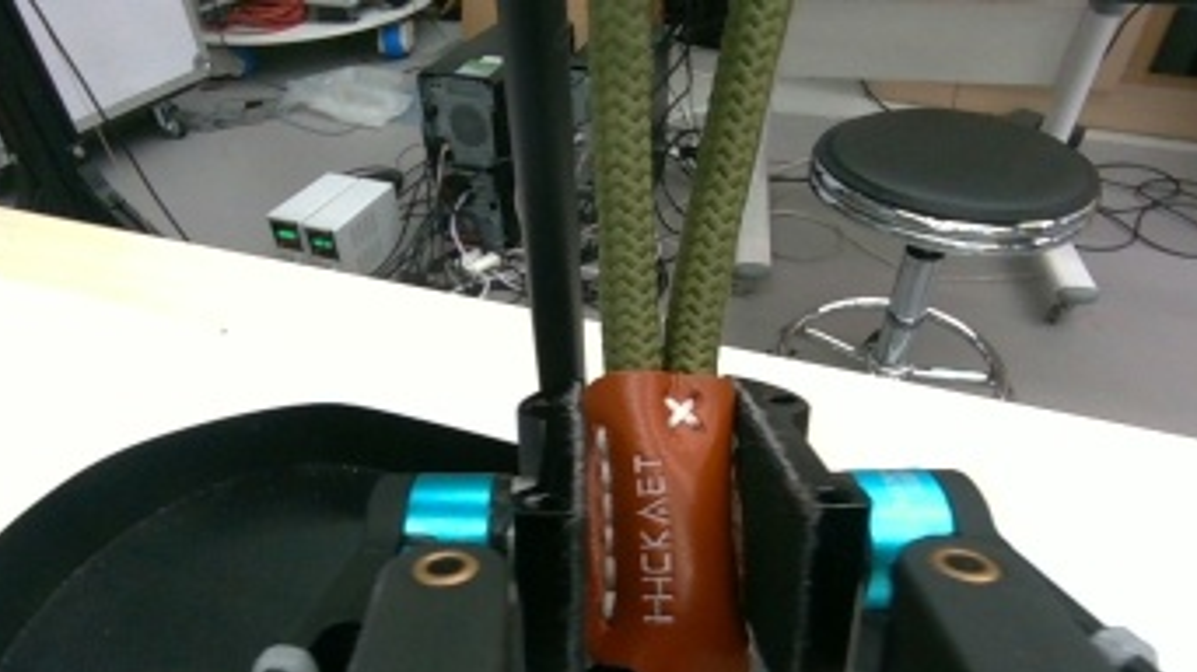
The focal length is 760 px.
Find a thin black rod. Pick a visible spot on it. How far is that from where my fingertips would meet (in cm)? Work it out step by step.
Where the fingertips would meet: pixel (637, 463), depth ≈ 11.2 cm
Thin black rod: pixel (554, 267), depth ≈ 16.3 cm
Forward = object depth - fingertip depth = 16.3 - 11.2 = 5.1 cm
Right of the fingertips ≈ -1.4 cm
Down from the fingertips ≈ -3.9 cm
Total distance = √(forward² + right² + down²) = √(5.1² + (-1.4)² + (-3.9)²) = 6.6 cm
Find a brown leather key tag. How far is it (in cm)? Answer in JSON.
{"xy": [666, 631], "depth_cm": 8.5}
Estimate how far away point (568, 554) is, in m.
0.075
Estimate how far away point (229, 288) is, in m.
0.399
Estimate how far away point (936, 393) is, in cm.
31.7
